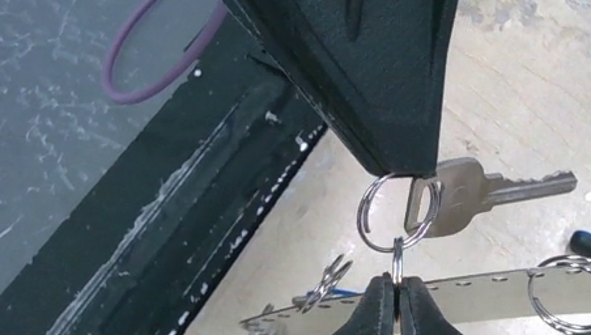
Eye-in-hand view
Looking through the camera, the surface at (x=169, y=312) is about 36.1 centimetres away.
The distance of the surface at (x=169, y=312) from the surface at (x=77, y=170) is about 12.5 centimetres.
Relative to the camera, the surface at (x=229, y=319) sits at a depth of 35.0 centimetres.
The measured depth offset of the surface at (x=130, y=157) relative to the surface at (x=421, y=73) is 28.6 centimetres.
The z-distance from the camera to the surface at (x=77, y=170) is 42.0 centimetres.
